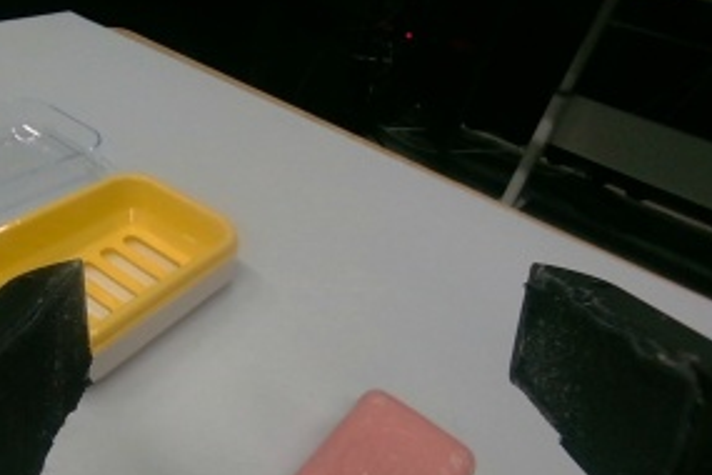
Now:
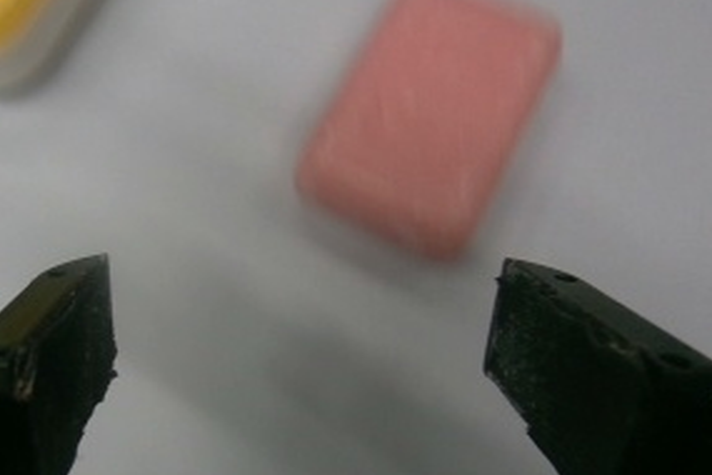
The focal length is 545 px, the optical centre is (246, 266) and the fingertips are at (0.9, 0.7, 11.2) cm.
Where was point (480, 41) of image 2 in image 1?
[417, 446]
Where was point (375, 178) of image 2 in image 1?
out of view
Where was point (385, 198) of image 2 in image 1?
out of view
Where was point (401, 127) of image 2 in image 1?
out of view
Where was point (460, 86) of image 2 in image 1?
out of view
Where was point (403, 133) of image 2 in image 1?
out of view
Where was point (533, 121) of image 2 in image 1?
out of view
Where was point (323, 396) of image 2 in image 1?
out of view
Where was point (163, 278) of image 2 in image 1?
out of view
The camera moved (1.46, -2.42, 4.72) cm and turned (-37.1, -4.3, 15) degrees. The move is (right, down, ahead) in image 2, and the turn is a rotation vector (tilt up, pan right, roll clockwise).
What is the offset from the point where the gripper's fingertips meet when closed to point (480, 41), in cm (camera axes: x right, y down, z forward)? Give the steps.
Match in image 1: (417, 446)
Lens distortion: small, but the point shifts too little to triangulate reliably
Depth ≈ 15.1 cm
Right of the camera = (x - centre x) × depth / focal length = (480 - 246) × 15.1 / 545 = 6.5 cm
Down from the camera = (y - centre y) × depth / focal length = (41 - 266) × 15.1 / 545 = -6.2 cm
Offset = (right, down, depth) - fingertips = (6.5, -6.2, 15.1) - (0.9, 0.7, 11.2) = (5.6, -6.9, 3.9) cm
Would closing now pinch that exact spot? no
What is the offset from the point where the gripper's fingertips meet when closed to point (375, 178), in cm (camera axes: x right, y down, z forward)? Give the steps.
Match in image 1: out of view, so can't triangulate
Depth ≈ 14.6 cm
Right of the camera = (x - centre x) × depth / focal length = (375 - 246) × 14.6 / 545 = 3.5 cm
Down from the camera = (y - centre y) × depth / focal length = (178 - 266) × 14.6 / 545 = -2.4 cm
Offset = (right, down, depth) - fingertips = (3.5, -2.4, 14.6) - (0.9, 0.7, 11.2) = (2.6, -3.1, 3.4) cm
Would closing now pinch that exact spot? no
